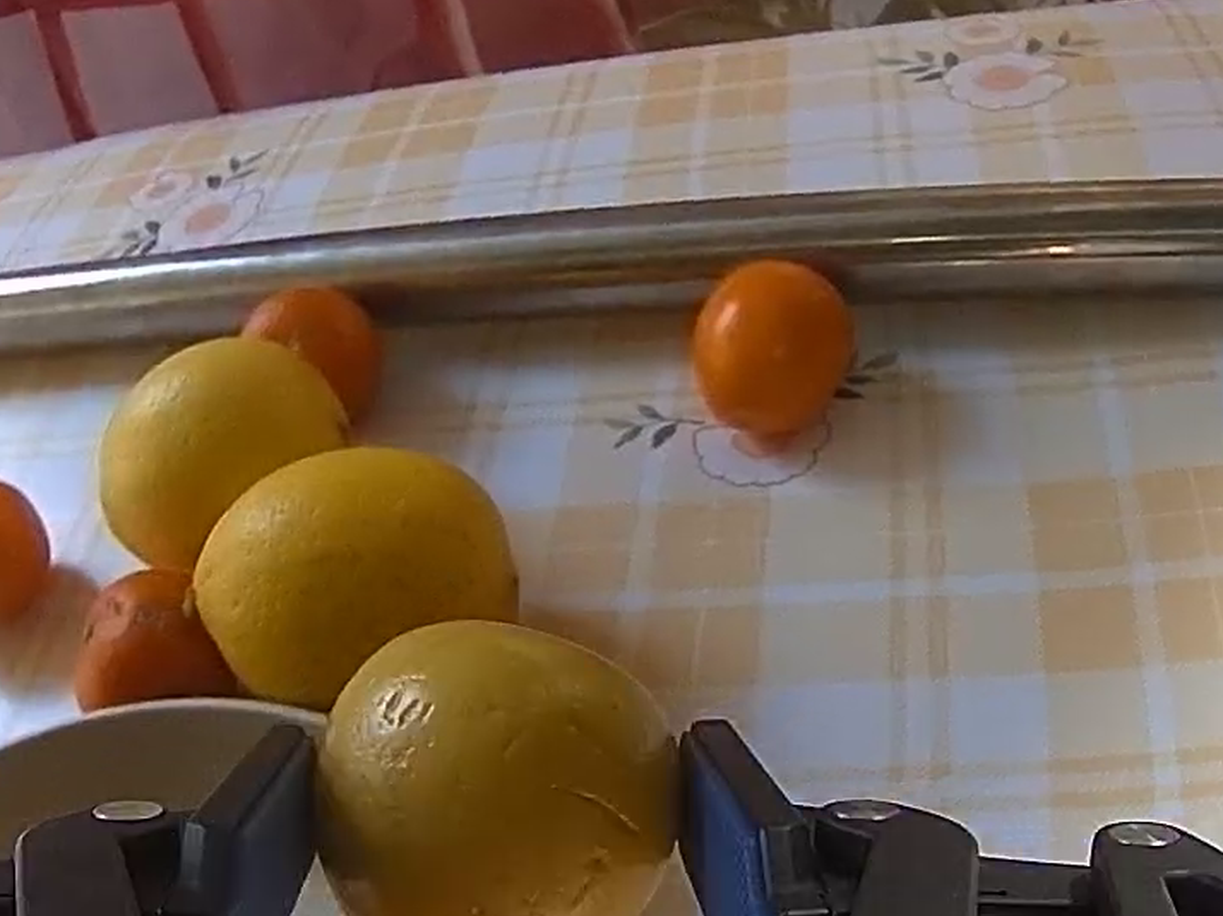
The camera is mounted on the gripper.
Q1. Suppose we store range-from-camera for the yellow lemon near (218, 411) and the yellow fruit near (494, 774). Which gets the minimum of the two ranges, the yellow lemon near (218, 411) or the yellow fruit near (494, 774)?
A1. the yellow fruit

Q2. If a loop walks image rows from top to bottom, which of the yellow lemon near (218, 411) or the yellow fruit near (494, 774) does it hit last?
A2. the yellow fruit

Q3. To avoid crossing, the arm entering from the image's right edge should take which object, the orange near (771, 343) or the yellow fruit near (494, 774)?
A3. the orange

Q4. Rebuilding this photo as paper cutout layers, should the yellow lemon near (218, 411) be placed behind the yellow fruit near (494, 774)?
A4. yes

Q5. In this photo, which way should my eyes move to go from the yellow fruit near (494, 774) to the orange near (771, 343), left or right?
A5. right

